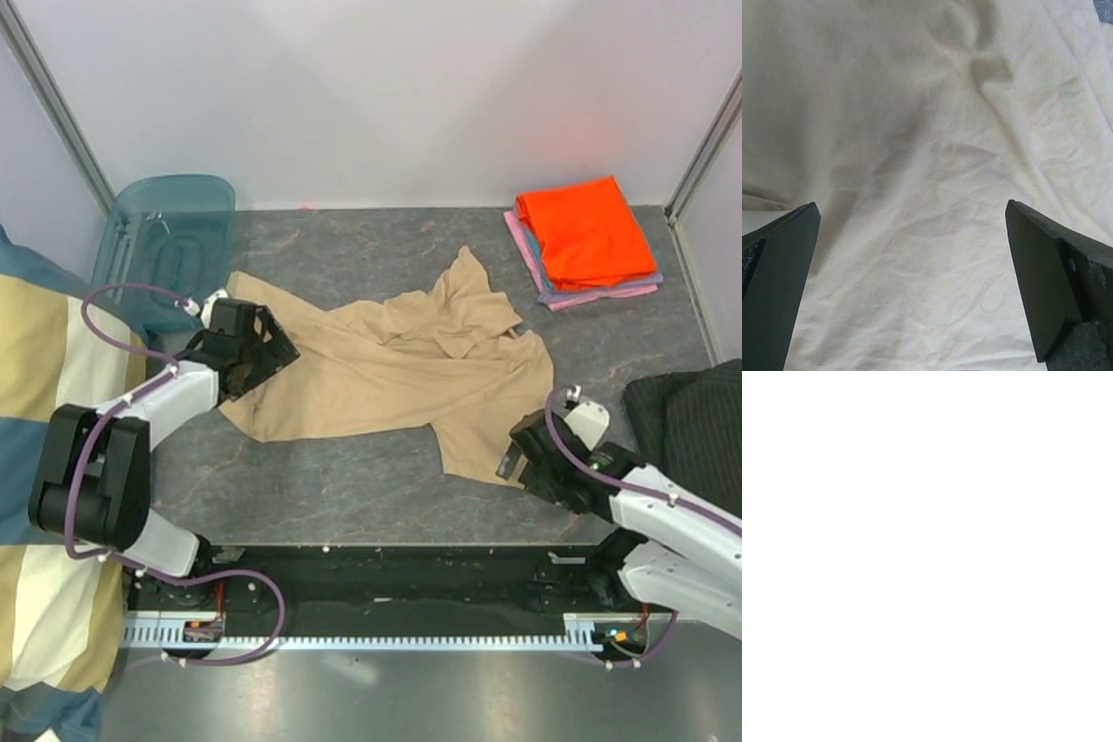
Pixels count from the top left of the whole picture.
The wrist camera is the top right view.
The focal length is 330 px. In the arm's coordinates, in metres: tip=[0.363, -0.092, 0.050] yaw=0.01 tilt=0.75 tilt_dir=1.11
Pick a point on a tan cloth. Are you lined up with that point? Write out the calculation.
Tan cloth: at (910, 135)
Going straight down, the gripper lands at: (884, 189)
Offset right in the picture ≈ 0.015 m
Offset up in the picture ≈ 0.030 m
Picture right, in the arm's axes = (cos(yaw), sin(yaw)) = (cos(0.01), sin(0.01)) = (1.000, 0.010)
Picture up, in the arm's axes = (-sin(yaw), cos(yaw)) = (-0.010, 1.000)
Move = offset right × picture right + offset up × picture up = 0.015 × (1.000, 0.010) + 0.030 × (-0.010, 1.000) = (0.015, 0.030) m
New position = tip + move = (0.363, -0.092) + (0.015, 0.030) = (0.378, -0.062) m
Distance to move = √(0.015² + 0.030²) = 0.034 m
Lined up (within 0.02 m)? 0.034 ≥ 0.02, so no
